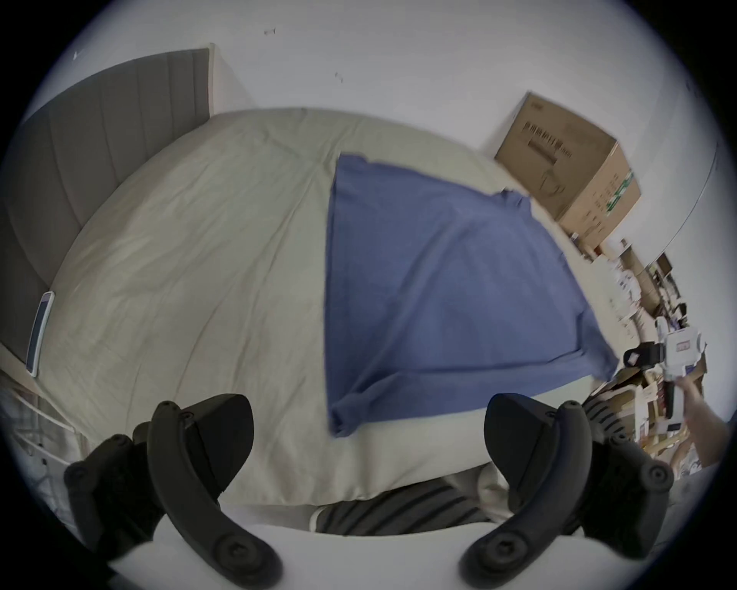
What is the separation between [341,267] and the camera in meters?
0.246

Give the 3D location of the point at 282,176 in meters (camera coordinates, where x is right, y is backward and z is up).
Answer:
(-0.154, -0.332, 0.212)

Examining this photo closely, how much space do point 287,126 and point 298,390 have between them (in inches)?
28.41

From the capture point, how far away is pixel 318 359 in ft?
0.611

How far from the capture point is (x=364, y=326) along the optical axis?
212mm

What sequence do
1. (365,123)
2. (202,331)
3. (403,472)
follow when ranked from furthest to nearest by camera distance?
(365,123)
(202,331)
(403,472)

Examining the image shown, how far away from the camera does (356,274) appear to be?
0.806 ft

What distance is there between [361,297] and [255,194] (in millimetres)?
242

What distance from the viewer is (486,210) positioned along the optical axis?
0.448 meters

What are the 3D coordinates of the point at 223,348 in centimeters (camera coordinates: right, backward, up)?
(-13.2, -16.7, -4.8)

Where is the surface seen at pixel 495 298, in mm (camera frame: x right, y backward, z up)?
(184, -285, -3)

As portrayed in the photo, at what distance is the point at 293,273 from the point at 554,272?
21.95 inches

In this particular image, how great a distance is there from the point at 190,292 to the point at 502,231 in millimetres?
557

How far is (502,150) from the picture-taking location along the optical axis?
35.90 inches

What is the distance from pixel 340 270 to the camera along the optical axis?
0.799 ft

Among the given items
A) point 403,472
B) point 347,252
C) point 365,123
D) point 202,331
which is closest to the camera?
point 403,472

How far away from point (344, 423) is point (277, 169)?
0.416 meters

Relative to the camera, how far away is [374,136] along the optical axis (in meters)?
0.573

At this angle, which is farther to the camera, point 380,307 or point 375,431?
point 380,307

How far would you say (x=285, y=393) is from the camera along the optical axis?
163 millimetres

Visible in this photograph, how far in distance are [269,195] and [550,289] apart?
0.555 metres

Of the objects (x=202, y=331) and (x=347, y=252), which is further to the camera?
(x=347, y=252)

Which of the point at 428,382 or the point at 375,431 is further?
the point at 428,382
